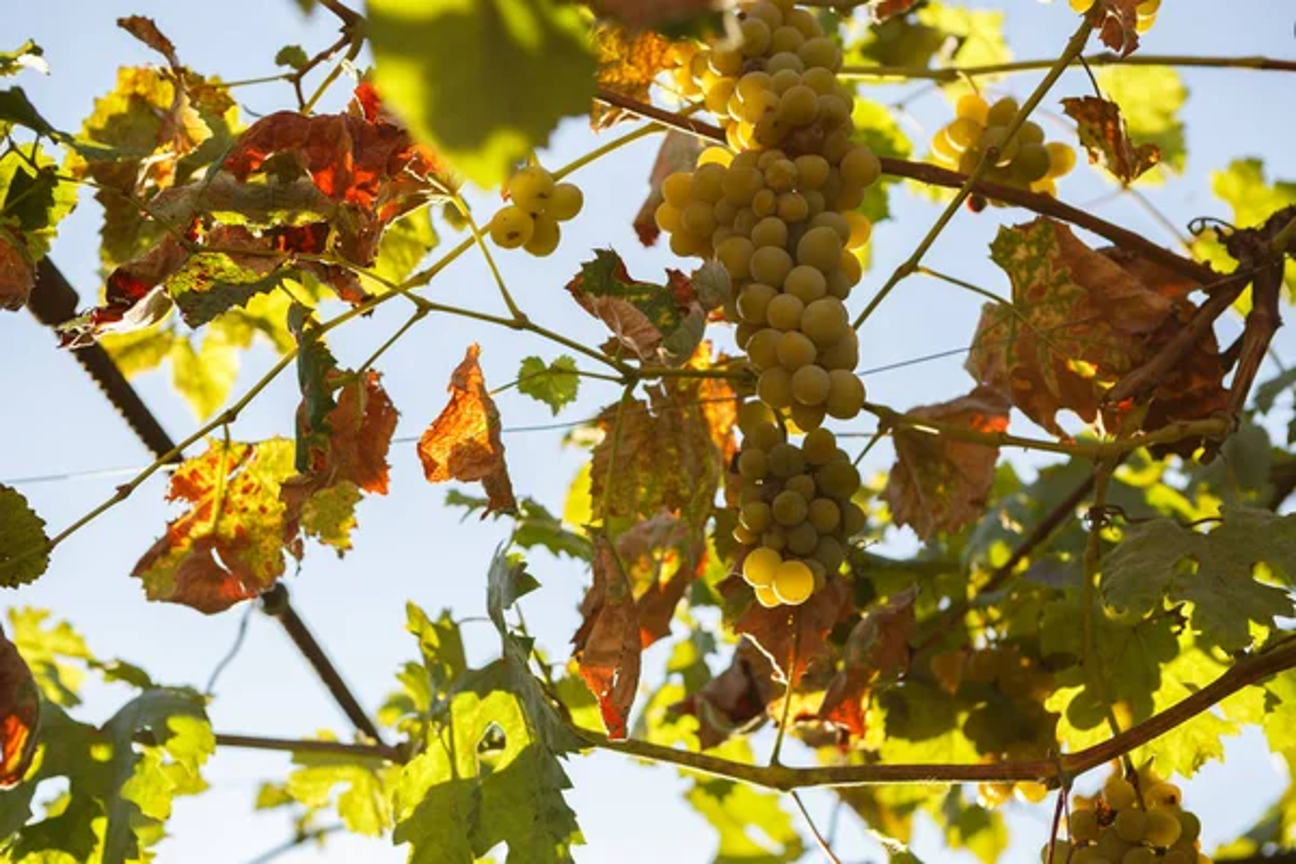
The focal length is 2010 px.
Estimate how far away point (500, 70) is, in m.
0.423
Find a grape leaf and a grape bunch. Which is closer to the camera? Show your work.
Grape leaf: pixel (1061, 325), depth ≈ 82.9 cm
Grape bunch: pixel (793, 508), depth ≈ 72.4 cm
Depths: 72.4 < 82.9
Answer: grape bunch
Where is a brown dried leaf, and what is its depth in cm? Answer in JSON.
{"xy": [610, 640], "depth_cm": 74.7}
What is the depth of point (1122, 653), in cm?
87.2
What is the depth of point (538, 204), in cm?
74.7
